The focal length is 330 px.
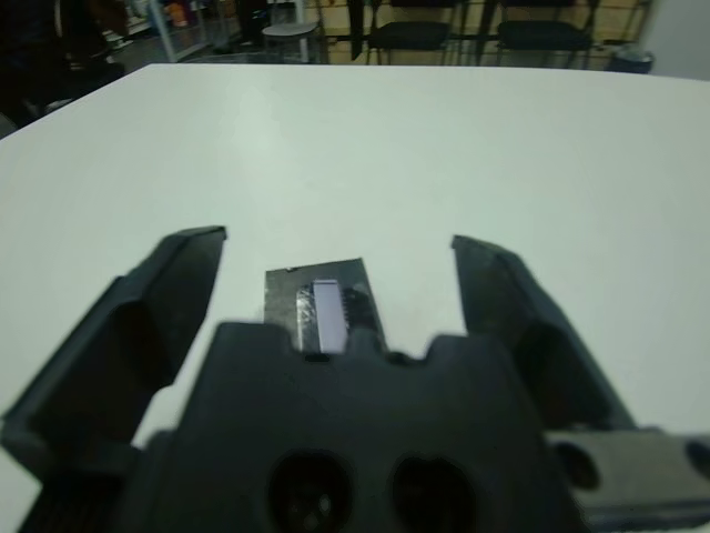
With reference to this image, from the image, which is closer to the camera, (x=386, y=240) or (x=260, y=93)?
(x=386, y=240)

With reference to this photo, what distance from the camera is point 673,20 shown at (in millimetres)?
1568

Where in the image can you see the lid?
(323,312)

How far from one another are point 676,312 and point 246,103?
0.484m

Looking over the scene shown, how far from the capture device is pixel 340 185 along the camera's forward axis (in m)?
0.288

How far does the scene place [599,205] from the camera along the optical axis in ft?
0.783

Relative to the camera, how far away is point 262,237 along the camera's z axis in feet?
0.818

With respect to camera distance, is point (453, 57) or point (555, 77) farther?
point (453, 57)

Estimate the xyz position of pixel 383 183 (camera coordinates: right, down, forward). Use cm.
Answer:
(4.1, -7.3, 28.4)

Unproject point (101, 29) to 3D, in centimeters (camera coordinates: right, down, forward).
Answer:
(-124.9, -127.4, 170.4)

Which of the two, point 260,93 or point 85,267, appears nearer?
point 85,267

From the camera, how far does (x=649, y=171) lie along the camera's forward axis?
0.857 ft

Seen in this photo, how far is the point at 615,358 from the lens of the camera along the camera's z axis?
0.160 metres

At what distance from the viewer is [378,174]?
29.5 centimetres

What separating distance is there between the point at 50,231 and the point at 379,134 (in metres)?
0.320

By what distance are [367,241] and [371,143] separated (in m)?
0.149

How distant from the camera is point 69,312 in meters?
0.214

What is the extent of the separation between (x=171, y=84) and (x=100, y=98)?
0.376ft
